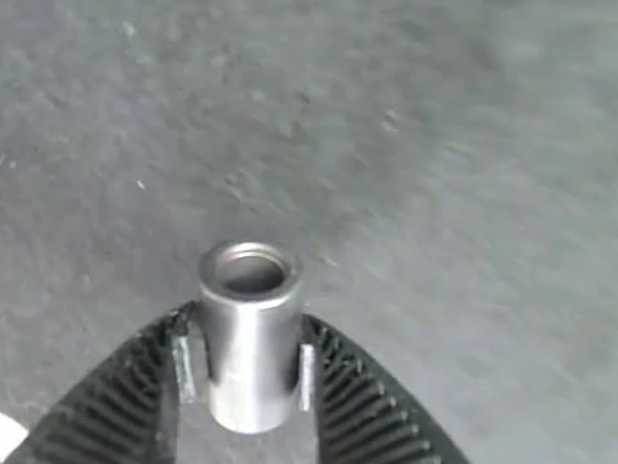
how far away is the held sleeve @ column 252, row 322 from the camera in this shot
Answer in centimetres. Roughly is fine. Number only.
11
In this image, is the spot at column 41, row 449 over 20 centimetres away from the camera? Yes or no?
No.
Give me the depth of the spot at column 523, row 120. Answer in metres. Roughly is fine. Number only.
0.12
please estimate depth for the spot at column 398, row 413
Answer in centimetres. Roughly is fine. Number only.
10
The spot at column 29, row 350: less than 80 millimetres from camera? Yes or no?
No.
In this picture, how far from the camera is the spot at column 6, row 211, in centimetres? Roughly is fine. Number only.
15
